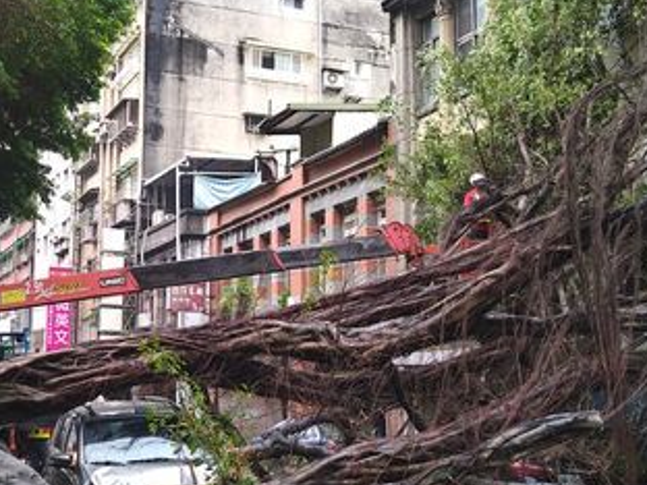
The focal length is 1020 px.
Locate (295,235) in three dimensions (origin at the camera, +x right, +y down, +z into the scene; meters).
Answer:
(-0.78, -0.20, 28.46)

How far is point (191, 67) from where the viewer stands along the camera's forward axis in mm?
43416

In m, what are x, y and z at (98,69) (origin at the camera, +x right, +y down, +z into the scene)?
(-3.82, -2.95, 17.23)

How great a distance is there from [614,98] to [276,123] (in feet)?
66.2

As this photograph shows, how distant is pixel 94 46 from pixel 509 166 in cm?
759

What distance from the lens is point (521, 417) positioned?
7907mm

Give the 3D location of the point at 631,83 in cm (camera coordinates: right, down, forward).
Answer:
(279, -144, 973)

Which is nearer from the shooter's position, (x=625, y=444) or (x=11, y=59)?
(x=625, y=444)

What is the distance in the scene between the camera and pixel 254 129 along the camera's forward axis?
4383cm

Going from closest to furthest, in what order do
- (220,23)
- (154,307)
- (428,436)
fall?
1. (428,436)
2. (154,307)
3. (220,23)

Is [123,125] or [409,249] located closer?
[409,249]

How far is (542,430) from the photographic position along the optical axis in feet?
23.7

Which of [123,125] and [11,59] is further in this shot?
[123,125]

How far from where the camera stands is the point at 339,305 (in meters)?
9.56

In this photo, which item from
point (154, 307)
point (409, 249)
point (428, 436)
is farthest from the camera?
point (154, 307)

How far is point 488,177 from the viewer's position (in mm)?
11627

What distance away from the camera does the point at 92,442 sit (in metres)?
10.9

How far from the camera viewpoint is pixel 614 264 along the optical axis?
854 cm

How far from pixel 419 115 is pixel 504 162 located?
8559 millimetres

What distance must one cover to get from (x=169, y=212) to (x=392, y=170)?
19055mm

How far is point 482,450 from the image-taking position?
288 inches

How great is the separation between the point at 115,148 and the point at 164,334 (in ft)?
129

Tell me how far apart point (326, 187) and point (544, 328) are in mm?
18214
